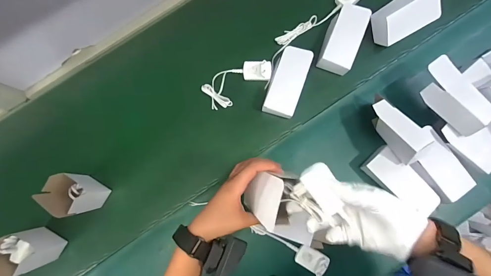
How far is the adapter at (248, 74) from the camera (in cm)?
61.6
